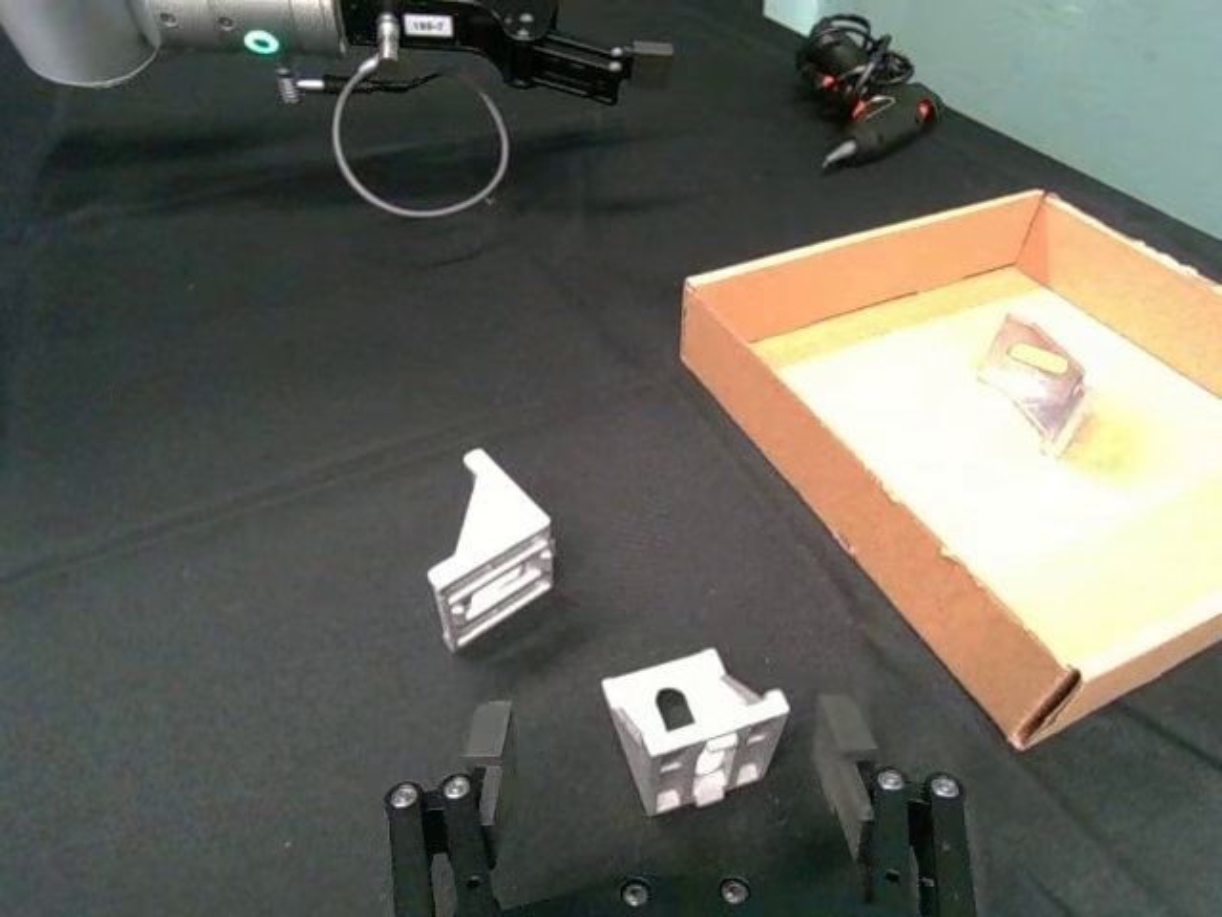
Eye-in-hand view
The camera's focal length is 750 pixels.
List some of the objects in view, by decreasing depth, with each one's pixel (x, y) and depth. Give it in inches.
- black electric screwdriver: [892, 117], 18.8 in
- cardboard box: [1053, 589], 9.7 in
- white plastic bracket: [501, 562], 8.6 in
- white plastic bracket: [730, 740], 6.9 in

